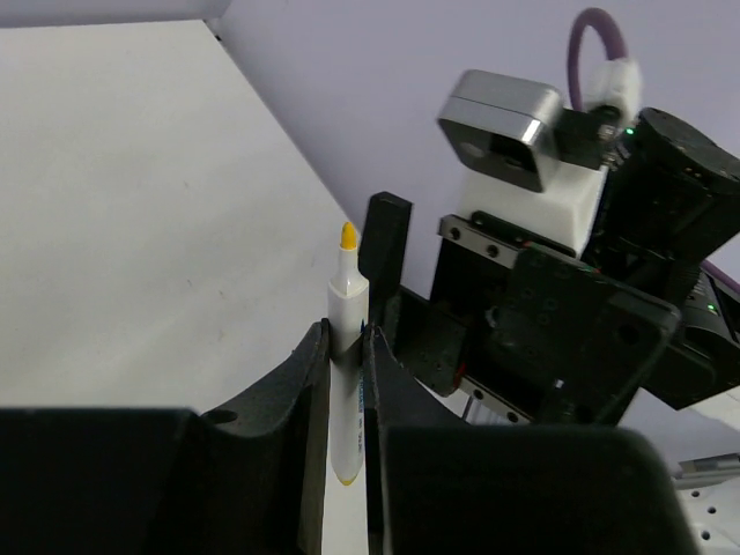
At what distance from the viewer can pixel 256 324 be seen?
1.653 ft

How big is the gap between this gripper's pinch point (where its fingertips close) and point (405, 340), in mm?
99

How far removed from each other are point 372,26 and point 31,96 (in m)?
0.40

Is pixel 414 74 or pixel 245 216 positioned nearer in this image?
pixel 245 216

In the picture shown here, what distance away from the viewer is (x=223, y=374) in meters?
0.45

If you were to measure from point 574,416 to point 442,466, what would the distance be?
167mm

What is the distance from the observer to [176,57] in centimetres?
58.2

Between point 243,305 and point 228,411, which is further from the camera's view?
point 243,305

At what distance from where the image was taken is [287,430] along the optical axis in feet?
0.22

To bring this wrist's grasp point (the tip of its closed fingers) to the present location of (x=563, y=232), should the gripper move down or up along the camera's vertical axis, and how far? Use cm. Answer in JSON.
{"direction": "up", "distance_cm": 3.7}

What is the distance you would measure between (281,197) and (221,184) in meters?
0.09

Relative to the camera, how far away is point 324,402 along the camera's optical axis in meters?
0.11

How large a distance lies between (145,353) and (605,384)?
0.38m

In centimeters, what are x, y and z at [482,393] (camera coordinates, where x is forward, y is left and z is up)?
(22.7, -5.8, -5.7)

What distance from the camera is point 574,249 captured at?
0.19 metres

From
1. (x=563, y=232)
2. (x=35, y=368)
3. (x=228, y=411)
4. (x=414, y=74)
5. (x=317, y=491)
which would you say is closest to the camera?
(x=228, y=411)

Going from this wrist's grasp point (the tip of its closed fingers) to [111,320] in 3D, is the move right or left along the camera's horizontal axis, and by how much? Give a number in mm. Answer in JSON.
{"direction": "left", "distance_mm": 221}

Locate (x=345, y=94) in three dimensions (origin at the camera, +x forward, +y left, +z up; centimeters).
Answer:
(65.9, 3.4, 27.2)

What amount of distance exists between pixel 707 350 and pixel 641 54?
404 millimetres

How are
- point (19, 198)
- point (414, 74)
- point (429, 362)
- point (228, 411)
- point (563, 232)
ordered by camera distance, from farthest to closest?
point (414, 74) → point (19, 198) → point (429, 362) → point (563, 232) → point (228, 411)

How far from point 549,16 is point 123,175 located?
0.50 m

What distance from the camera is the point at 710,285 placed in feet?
0.89

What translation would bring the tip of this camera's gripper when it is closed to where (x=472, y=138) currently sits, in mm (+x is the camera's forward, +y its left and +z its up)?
(21, -45, 71)

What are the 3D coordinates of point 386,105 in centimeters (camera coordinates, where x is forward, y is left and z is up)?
(64.2, -2.6, 24.9)

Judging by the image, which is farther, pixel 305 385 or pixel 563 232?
pixel 563 232

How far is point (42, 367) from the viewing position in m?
0.35

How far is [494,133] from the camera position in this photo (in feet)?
0.52
